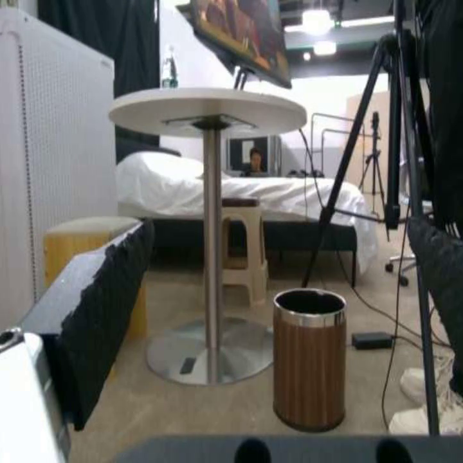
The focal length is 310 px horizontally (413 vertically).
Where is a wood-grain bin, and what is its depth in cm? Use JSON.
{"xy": [308, 356], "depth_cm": 80.9}
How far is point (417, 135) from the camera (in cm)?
70.7
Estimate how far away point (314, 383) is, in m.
0.815
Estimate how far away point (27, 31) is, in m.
1.209
